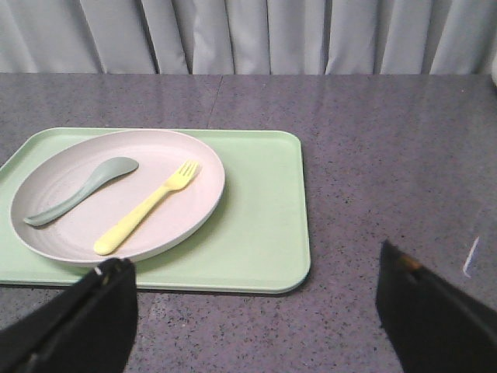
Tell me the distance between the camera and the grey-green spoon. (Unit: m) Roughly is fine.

0.47

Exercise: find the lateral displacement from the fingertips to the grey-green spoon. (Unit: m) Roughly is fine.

0.16 left

